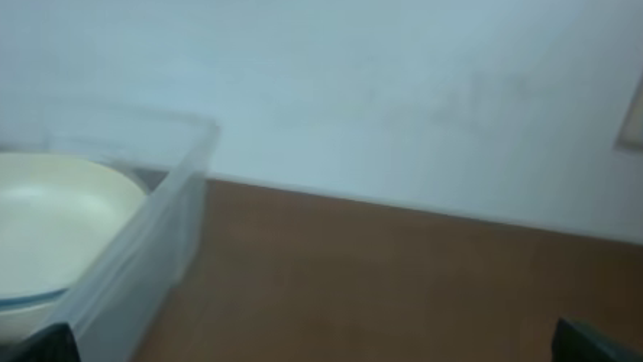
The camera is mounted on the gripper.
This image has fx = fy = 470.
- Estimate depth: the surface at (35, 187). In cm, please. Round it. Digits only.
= 44
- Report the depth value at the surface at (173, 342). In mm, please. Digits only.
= 371
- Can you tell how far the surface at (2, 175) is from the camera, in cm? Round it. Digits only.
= 43
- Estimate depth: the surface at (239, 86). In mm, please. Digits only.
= 608
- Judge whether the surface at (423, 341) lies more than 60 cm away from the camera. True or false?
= False
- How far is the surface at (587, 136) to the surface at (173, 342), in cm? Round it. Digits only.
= 53
